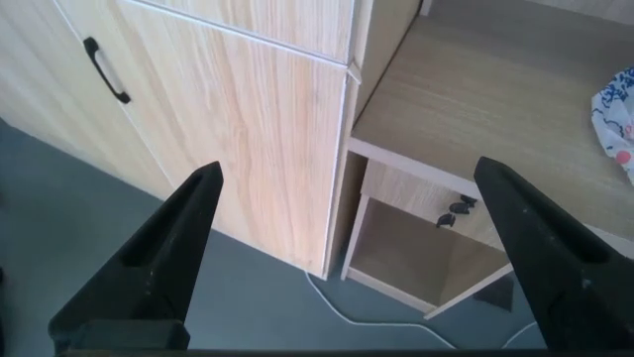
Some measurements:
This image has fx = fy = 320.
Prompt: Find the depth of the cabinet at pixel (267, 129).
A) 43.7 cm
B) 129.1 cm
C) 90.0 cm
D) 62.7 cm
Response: A

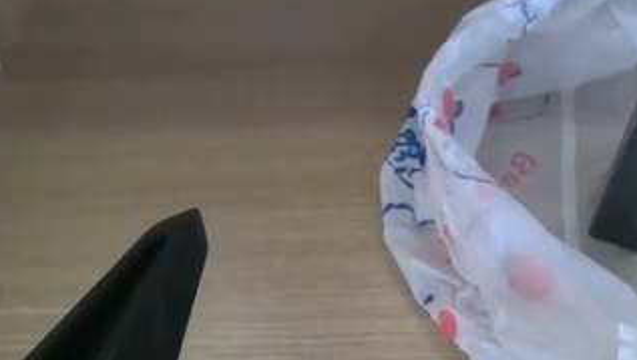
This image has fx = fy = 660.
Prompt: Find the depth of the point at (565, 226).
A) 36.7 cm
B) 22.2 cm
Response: A

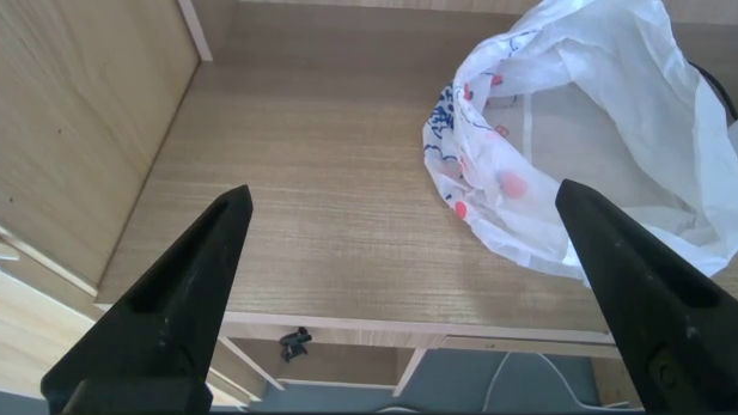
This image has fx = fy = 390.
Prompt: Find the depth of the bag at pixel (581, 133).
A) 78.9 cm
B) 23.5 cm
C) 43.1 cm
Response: C

